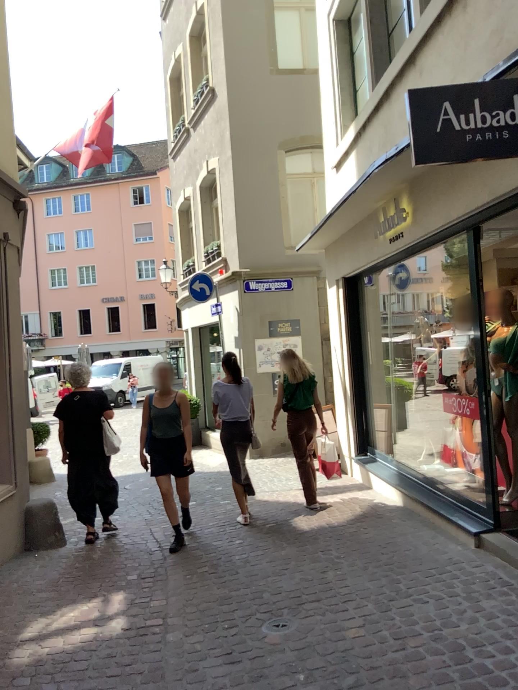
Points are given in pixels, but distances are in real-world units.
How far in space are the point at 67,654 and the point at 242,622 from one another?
95cm

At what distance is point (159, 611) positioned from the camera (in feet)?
11.6

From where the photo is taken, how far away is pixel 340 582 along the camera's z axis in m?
3.69

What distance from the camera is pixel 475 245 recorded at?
13.4ft

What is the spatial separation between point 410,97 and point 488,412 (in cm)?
225

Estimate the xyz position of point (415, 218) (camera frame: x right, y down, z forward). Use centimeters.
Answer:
(125, -101, 463)

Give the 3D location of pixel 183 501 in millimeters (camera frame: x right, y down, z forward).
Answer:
(-651, 1348, 4879)

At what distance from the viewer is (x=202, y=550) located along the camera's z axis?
4805 millimetres

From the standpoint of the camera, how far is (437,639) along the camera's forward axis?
281 cm

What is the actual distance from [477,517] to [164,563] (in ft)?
8.03

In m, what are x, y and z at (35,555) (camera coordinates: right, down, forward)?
(-1.94, 1.83, 4.95)

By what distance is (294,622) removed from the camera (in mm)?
3184

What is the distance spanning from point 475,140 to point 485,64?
102 centimetres

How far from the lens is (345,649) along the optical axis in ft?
9.22

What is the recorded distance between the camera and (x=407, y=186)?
14.8 ft

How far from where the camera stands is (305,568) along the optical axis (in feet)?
13.2
